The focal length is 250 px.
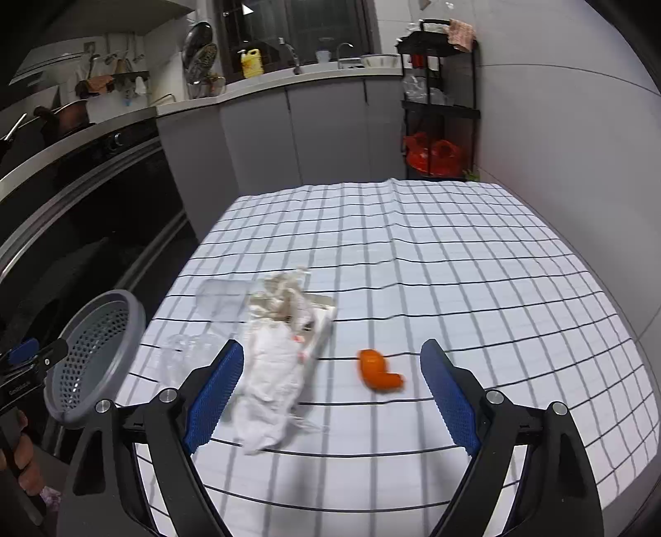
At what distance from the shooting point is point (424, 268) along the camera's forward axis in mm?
320

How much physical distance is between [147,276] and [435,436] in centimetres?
78.4

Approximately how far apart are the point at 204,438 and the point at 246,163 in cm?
134.1

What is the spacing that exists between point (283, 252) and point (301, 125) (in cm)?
94.7

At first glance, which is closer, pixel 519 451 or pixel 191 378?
pixel 191 378

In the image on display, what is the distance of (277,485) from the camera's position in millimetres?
148

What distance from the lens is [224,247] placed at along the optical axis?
0.42 meters

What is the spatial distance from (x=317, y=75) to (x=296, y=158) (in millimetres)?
437

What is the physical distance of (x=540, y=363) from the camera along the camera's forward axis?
188 millimetres

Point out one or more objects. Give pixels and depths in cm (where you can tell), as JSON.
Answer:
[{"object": "yellow bottle", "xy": [252, 63]}, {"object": "black wire shelf", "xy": [442, 108]}, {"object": "orange scrap", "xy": [378, 371], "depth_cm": 20.1}, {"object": "table", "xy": [413, 256], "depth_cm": 33.9}]

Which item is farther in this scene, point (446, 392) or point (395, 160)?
point (395, 160)

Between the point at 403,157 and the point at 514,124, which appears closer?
the point at 514,124

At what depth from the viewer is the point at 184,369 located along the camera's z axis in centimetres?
20.6

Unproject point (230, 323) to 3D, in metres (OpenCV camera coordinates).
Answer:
(-0.122, 0.050, 0.286)

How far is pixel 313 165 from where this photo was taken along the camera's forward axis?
1.17m

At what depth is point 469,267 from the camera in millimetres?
310

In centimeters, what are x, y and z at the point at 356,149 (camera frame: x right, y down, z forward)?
(11.8, -63.7, 110.2)

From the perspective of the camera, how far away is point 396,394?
20.0 centimetres
